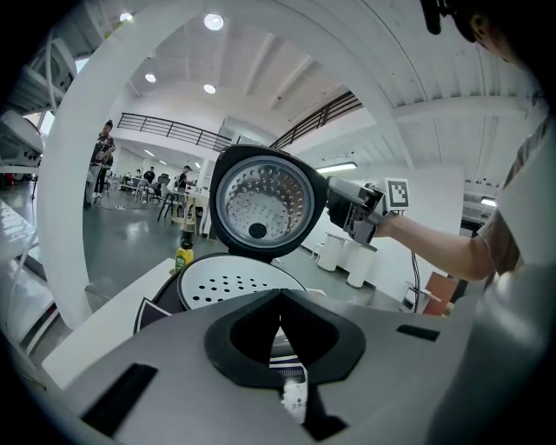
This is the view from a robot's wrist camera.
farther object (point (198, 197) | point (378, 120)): point (198, 197)
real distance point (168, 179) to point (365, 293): 6.74 m
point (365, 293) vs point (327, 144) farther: point (327, 144)
